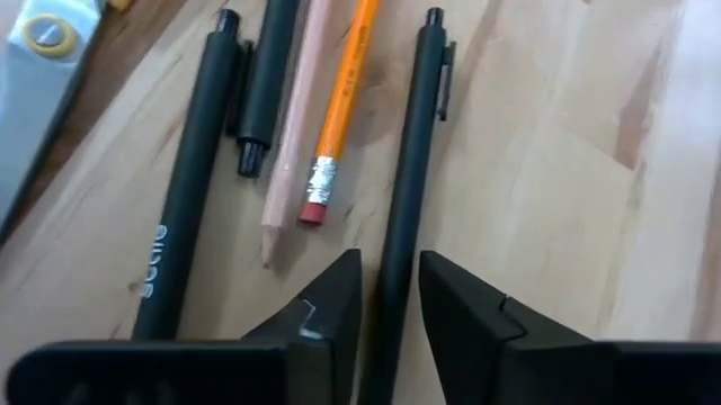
[request] Would the bare wooden pencil at column 295, row 134 be more than 200 mm from the camera in this shot? Write 1 for yes and 0 for no.
[reply] 0
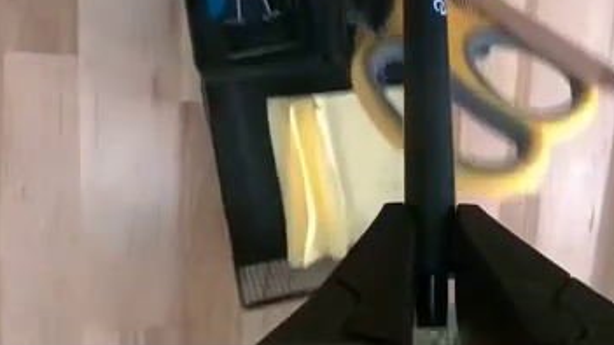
[request] Would the point at column 560, row 309 be more than 140 mm from the camera in this shot? Write 1 for yes and 0 for no.
[reply] 0
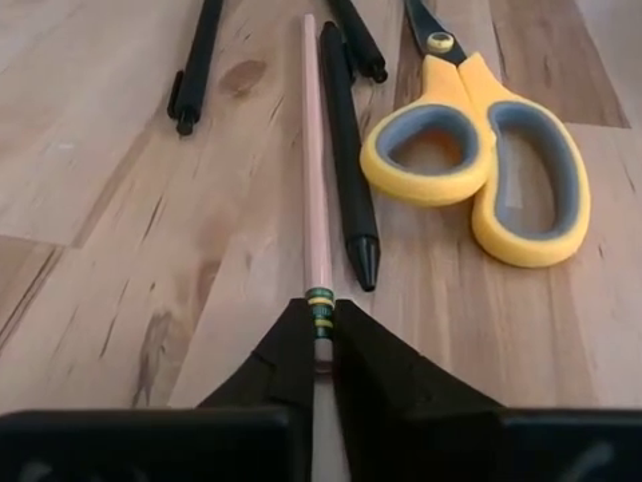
[request] Would the pens at column 345, row 149 be more than 230 mm from the camera in this shot? Write 1 for yes and 0 for no.
[reply] 0
